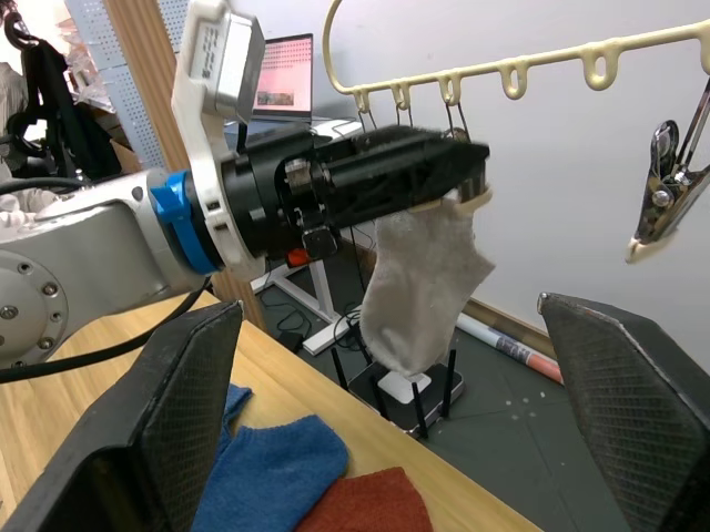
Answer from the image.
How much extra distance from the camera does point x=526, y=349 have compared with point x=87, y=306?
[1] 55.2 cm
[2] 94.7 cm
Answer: 2
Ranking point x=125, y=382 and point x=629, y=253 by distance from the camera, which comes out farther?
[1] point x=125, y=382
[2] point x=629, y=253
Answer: 2
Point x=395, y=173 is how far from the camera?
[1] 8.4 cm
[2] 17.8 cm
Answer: 2
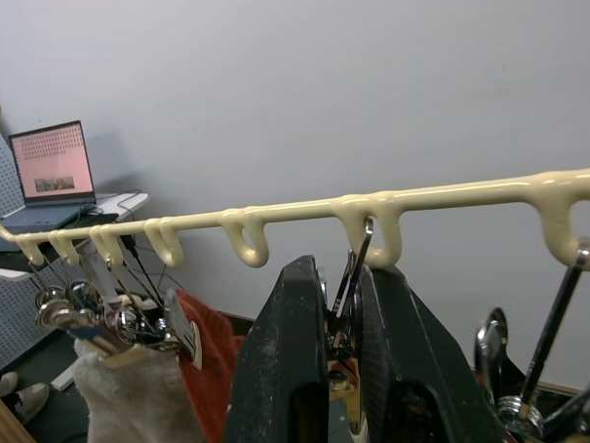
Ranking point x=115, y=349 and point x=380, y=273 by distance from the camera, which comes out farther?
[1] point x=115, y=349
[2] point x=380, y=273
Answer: 1
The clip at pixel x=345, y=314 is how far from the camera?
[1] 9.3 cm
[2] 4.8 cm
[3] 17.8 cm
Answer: 1
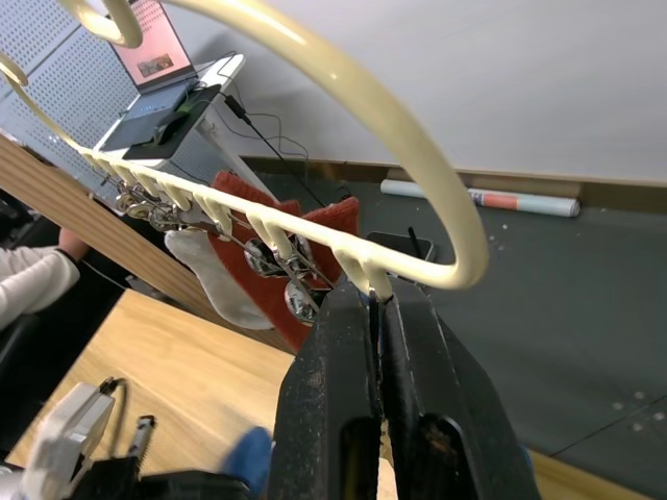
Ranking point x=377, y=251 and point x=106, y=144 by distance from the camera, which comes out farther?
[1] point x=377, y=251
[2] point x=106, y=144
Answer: 2
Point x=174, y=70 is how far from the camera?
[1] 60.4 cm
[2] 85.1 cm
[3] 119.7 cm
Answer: 3
